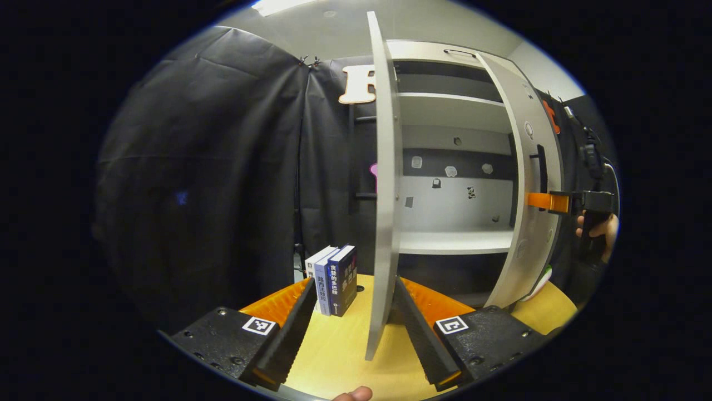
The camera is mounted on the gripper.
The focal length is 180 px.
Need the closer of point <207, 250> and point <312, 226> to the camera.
point <207, 250>
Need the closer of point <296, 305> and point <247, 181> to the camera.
point <296, 305>
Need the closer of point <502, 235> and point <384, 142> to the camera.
point <384, 142>
